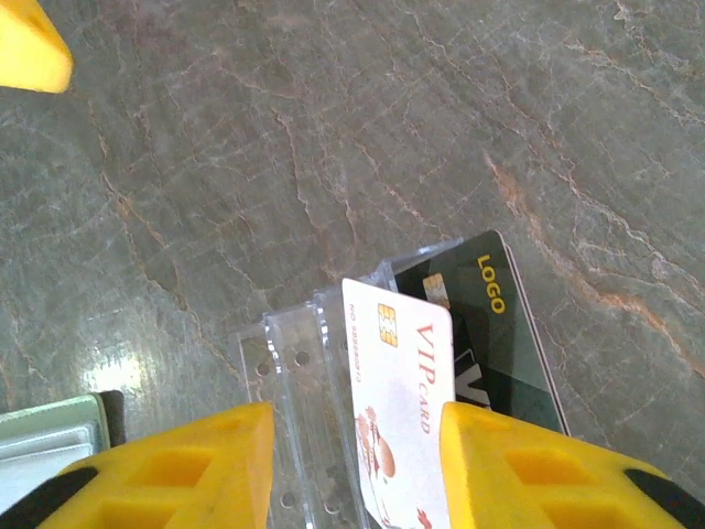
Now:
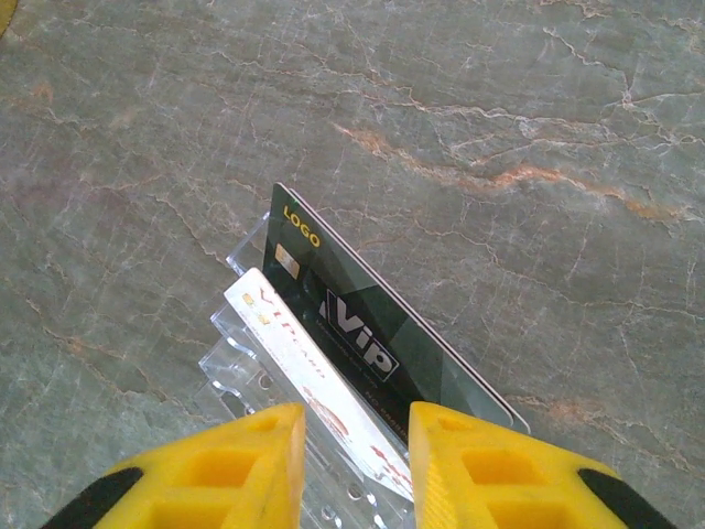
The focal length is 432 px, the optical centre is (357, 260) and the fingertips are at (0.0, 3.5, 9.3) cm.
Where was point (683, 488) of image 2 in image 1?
out of view
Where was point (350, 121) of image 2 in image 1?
[502, 160]
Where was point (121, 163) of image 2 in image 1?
[261, 62]
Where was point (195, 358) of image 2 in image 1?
[235, 290]
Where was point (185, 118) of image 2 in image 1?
[347, 58]
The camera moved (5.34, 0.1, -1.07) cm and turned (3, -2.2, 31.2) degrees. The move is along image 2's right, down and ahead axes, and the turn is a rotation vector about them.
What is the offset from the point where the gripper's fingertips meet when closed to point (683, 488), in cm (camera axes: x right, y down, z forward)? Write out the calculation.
In image 1: out of view, so can't triangulate
Depth by eye ~ 17.7 cm
Right of the camera ~ 13.5 cm
Down from the camera ~ 9.4 cm
Offset = (right, down, depth) - fingertips = (13.5, 9.4, 17.7) - (0.0, 3.5, 9.3) = (13.5, 5.9, 8.4) cm
Would the fingertips close on that exact spot? no
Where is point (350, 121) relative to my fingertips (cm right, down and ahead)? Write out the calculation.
In image 1: (502, 160)
Lens distortion: small
With the camera's turn undone = (502, 160) rotated by (-3, 2.2, -31.2) degrees = (451, 117)
Disparity in x = 451 - 350 = 101 px
Pixels from centre = 451 - 357 = 94 px
Depth = (focal length * move right - pixels from centre * move ahead) / disparity = (432 * 5.34 - 94 * (-1.07)) / 101 = (2306.88 - (-100.58)) / 101 = 2407.46 / 101 = 23.8 cm
Right of the camera = (x - centre x) * depth / focal length = (350 - 357) * 23.8 / 432 = -0.4 cm
Down from the camera = (y - centre y) * depth / focal length = (121 - 260) * 23.8 / 432 = -7.7 cm
Offset = (right, down, depth) - fingertips = (-0.4, -7.7, 23.8) - (0.0, 3.5, 9.3) = (-0.4, -11.2, 14.5) cm
Would the fingertips close on that exact spot? no
